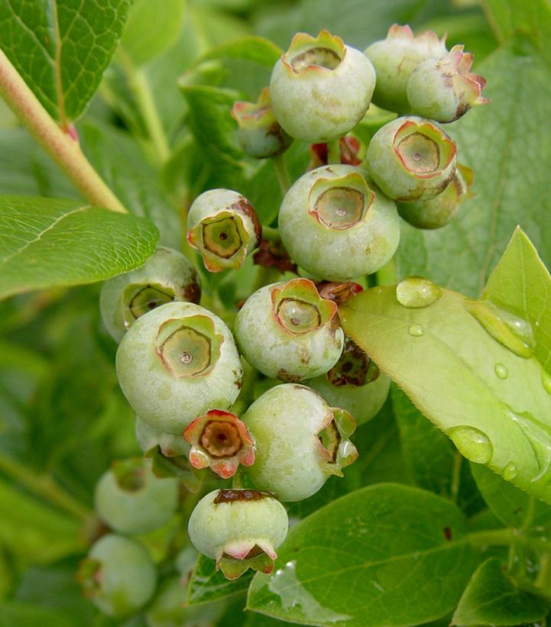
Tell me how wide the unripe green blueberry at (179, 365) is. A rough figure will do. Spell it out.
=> One centimetre.
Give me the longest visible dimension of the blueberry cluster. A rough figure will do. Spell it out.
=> Six centimetres.
